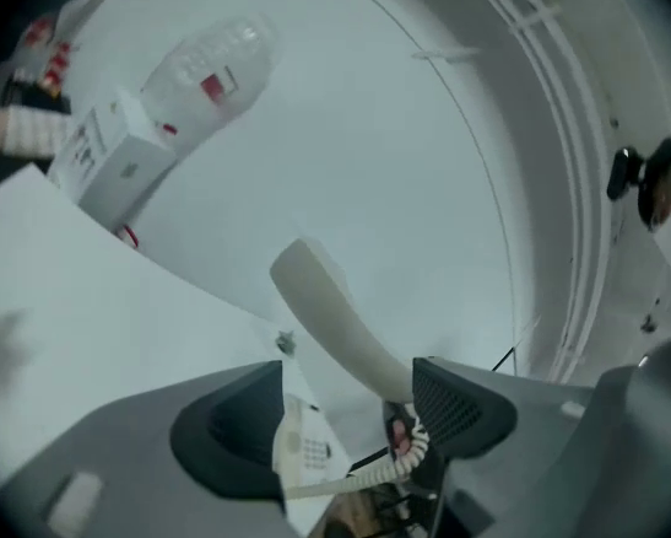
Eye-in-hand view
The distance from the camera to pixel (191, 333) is 32.2 centimeters.
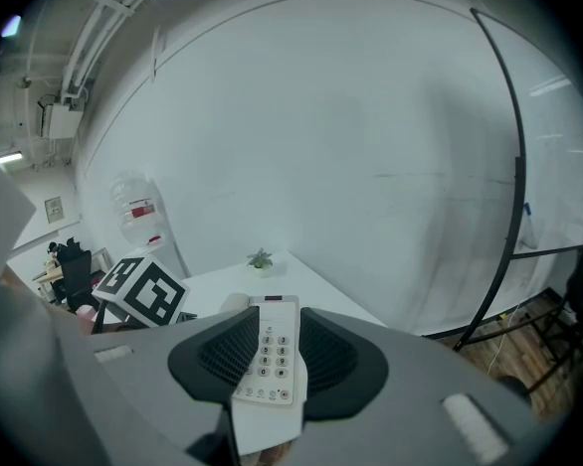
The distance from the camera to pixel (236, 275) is 53.8 centimeters.
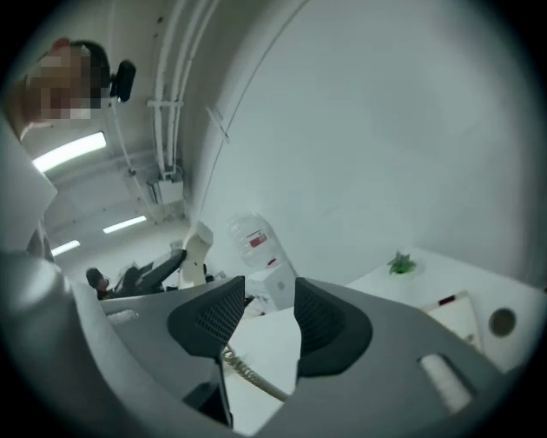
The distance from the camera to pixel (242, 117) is 86.9 centimeters.
